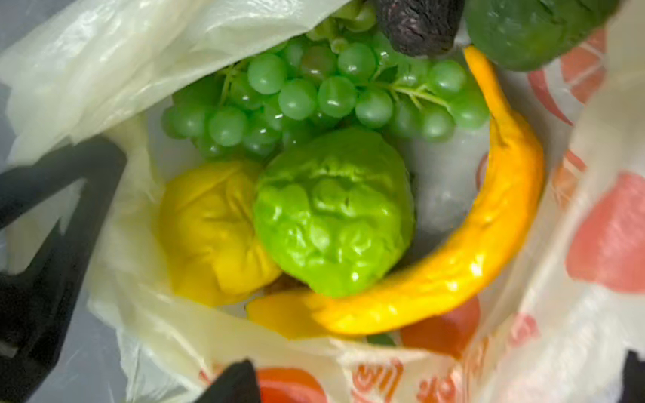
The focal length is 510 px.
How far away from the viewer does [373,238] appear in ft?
0.725

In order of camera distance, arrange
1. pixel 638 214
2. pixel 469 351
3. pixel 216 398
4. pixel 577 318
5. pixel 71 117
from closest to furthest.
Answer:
pixel 216 398 < pixel 638 214 < pixel 577 318 < pixel 71 117 < pixel 469 351

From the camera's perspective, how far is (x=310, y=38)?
252 millimetres

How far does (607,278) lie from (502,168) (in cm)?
7.0

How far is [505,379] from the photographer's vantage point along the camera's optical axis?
191mm

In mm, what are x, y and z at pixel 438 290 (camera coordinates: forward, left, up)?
(232, -54, -36)

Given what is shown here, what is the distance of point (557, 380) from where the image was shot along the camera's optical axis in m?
0.181

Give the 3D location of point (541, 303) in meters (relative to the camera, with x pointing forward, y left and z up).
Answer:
(0.175, -0.077, -0.034)

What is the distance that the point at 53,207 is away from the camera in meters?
0.236

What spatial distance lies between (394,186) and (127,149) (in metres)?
0.113

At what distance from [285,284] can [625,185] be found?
17.9cm

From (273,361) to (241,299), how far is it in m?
0.040

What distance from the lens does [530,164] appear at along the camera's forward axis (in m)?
0.212

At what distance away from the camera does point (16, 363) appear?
0.714 feet

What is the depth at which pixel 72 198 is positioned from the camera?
23.5 centimetres

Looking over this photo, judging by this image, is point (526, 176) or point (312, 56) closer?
point (526, 176)

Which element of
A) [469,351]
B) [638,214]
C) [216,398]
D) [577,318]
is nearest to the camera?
[216,398]

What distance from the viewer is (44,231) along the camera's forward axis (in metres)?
0.239

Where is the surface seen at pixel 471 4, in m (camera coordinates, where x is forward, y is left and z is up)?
(0.197, -0.063, 0.078)

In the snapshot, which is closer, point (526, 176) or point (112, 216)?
point (526, 176)

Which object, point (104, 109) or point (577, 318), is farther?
point (104, 109)

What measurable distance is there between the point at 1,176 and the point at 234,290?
10.5cm

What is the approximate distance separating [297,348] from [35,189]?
0.124m
